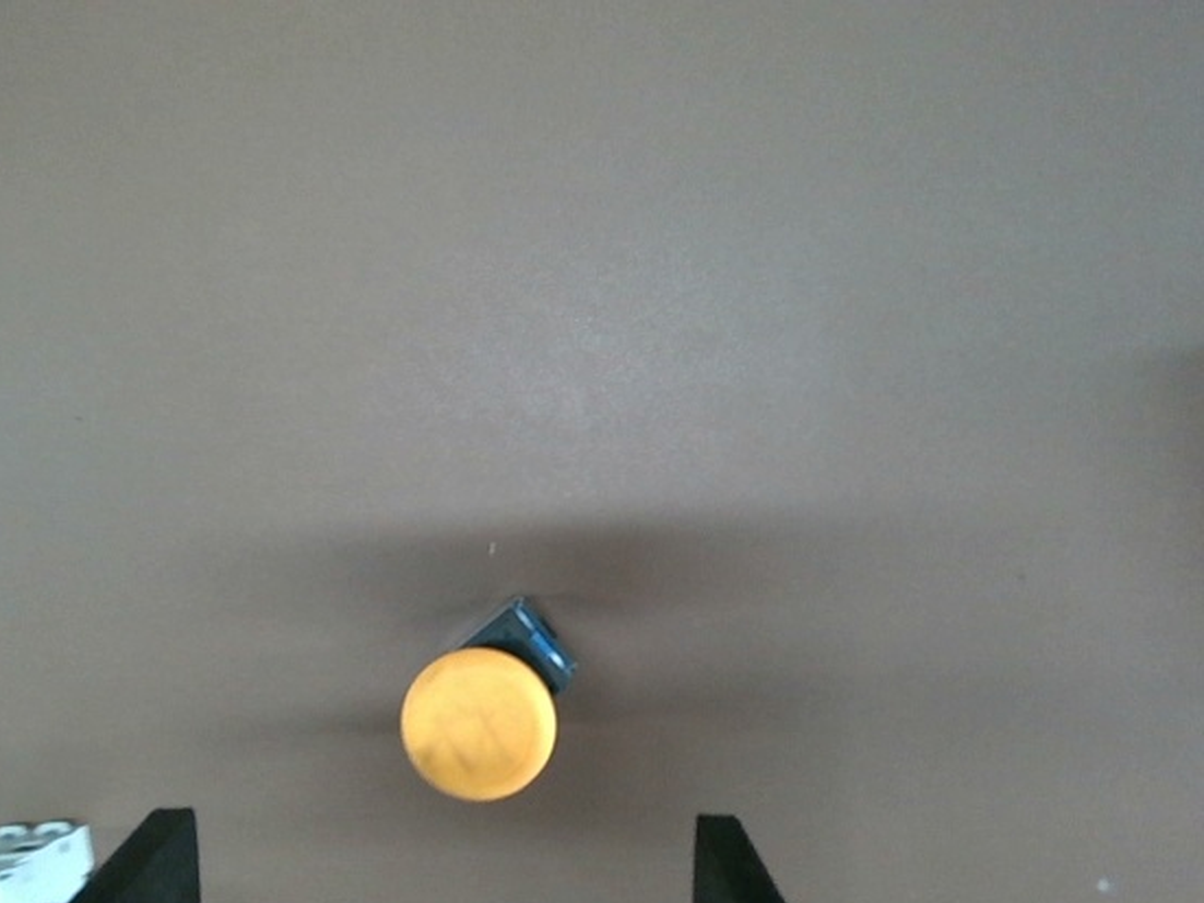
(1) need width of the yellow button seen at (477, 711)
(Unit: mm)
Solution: 38
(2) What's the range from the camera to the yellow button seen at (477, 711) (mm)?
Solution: 210
